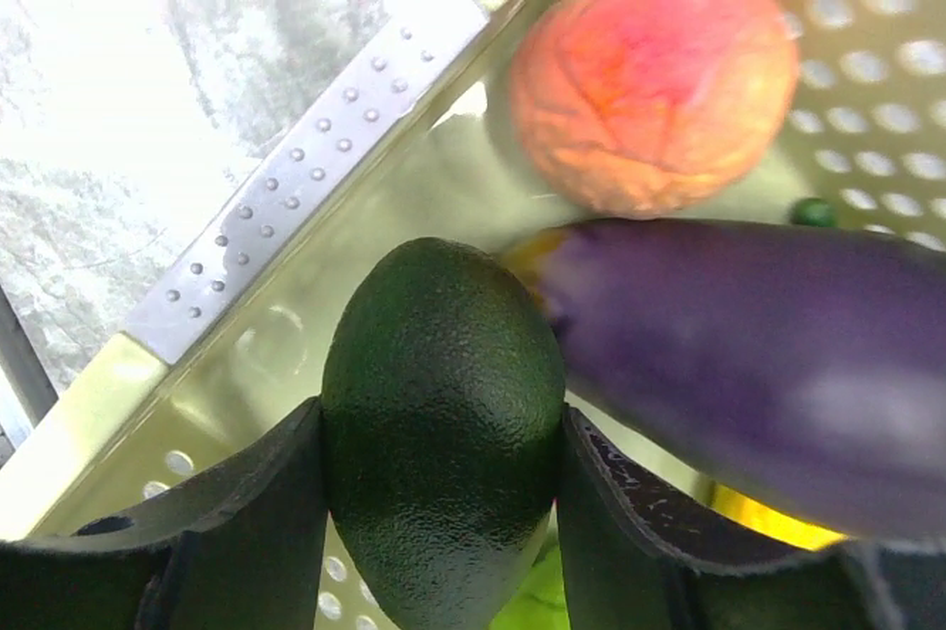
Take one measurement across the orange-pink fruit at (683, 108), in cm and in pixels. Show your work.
Real size ≈ 5.9 cm
Edges: (510, 108), (787, 108)
Size in pixels = 787 − 510 = 277 px
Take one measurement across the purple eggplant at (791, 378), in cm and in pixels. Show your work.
Real size ≈ 6.6 cm
Edges: (753, 498), (840, 229)
Size in pixels = √((840 − 753)² + (498 − 229)²) = 283 px
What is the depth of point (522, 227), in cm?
18.8
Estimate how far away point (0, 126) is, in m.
0.16
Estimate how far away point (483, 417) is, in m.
0.12
